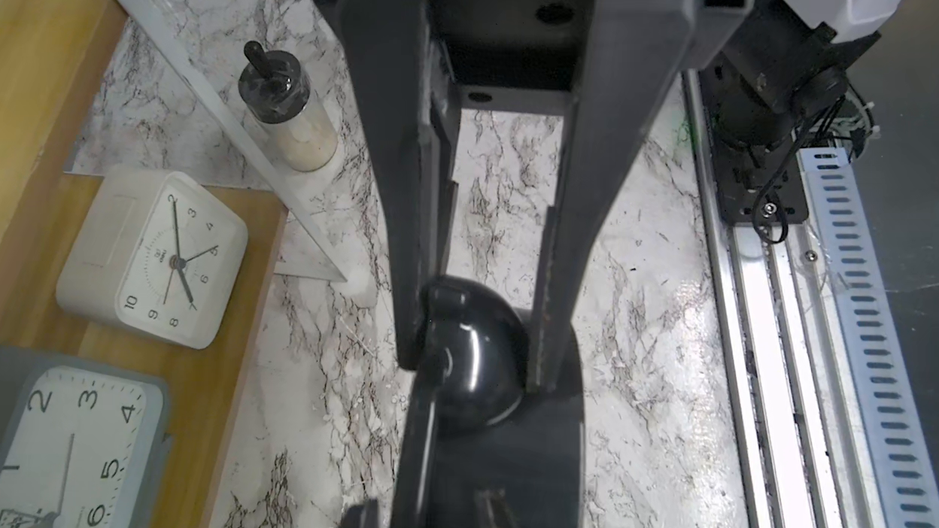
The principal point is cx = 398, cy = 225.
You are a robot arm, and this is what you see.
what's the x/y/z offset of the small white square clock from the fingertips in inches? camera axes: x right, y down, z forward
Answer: (-5.4, -1.7, 6.7)
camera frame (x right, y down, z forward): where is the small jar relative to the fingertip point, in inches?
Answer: (-5.1, -7.1, 14.0)
